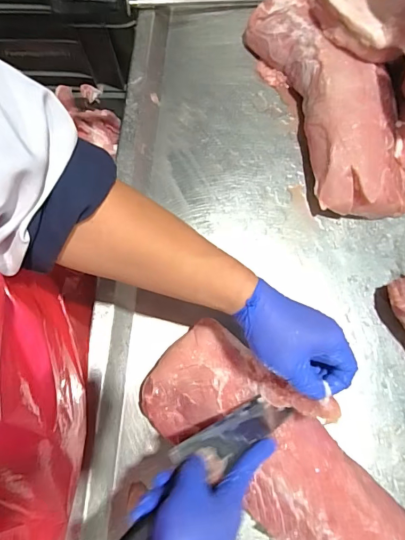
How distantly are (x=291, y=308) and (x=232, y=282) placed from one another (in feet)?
0.205

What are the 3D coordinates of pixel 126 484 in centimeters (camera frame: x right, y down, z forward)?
(-9.0, 25.3, 50.4)

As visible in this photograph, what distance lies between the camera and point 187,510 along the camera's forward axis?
338 mm

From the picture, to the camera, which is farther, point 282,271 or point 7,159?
point 282,271

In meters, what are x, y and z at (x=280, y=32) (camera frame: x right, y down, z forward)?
(0.121, -0.370, 0.600)

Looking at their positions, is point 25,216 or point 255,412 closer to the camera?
point 25,216

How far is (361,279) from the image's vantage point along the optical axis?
0.567 metres

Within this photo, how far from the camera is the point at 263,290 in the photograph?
0.378 metres

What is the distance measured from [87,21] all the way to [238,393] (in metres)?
0.755

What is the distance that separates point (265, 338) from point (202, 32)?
0.553 meters

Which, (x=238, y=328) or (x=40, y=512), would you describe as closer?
(x=40, y=512)

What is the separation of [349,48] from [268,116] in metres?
0.149

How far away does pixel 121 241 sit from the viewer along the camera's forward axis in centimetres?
34.5

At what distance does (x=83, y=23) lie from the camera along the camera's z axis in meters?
0.779

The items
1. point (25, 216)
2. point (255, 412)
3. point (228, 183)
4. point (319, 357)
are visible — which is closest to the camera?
point (25, 216)

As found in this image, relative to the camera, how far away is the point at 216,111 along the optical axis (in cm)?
62.4

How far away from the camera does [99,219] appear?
33.2cm

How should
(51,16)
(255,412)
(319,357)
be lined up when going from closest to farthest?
(319,357) → (255,412) → (51,16)

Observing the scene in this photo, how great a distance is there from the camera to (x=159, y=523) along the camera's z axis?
0.330 metres

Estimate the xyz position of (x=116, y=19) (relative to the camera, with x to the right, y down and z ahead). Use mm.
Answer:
(-169, -499, 770)

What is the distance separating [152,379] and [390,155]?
1.459 feet

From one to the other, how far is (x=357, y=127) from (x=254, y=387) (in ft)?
1.215

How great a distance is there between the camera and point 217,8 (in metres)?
0.667
